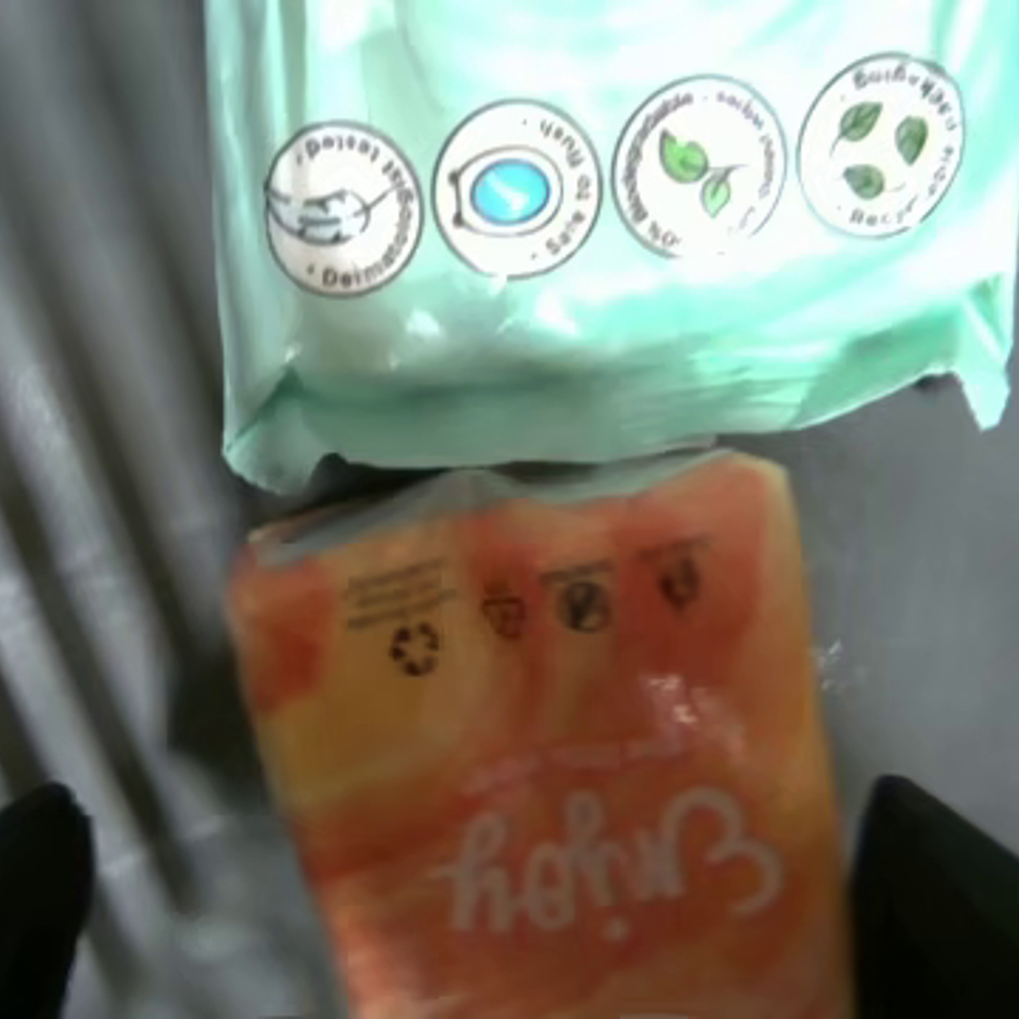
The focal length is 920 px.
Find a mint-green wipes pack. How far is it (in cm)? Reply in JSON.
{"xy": [618, 225], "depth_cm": 8.1}
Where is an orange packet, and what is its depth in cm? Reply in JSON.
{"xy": [525, 646], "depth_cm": 7.8}
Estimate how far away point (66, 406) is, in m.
0.104
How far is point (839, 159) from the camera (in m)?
0.080
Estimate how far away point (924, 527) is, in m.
0.108
